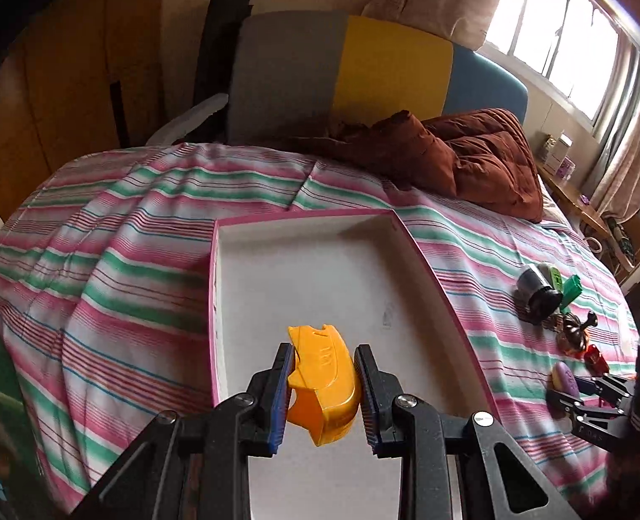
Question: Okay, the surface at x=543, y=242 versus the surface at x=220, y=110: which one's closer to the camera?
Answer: surface at x=543, y=242

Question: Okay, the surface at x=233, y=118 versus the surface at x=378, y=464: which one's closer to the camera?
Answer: surface at x=378, y=464

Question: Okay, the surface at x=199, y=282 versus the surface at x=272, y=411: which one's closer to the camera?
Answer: surface at x=272, y=411

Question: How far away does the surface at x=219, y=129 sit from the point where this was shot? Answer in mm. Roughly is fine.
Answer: 847

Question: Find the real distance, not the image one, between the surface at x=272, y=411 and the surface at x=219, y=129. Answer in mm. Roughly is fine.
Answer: 1022

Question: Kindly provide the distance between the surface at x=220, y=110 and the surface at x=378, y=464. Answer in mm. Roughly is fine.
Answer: 1039

